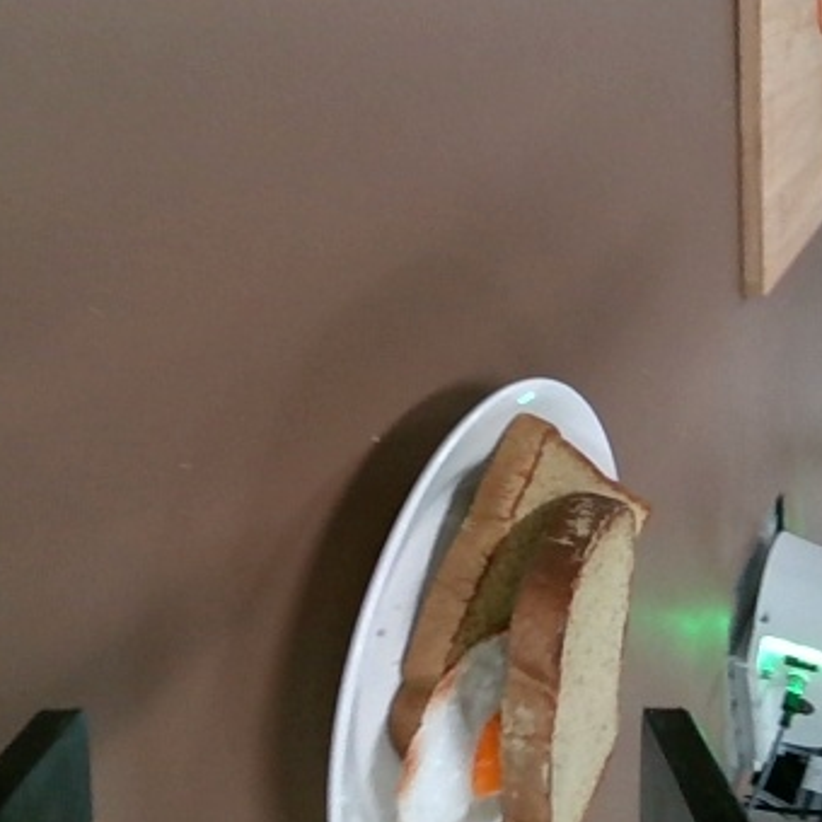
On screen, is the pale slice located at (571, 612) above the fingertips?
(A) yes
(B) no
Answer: (A)
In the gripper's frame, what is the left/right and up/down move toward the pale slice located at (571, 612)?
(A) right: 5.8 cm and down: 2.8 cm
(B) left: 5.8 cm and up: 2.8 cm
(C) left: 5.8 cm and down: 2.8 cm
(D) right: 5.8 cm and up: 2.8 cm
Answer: (A)
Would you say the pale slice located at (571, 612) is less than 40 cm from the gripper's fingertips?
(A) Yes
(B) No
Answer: (A)
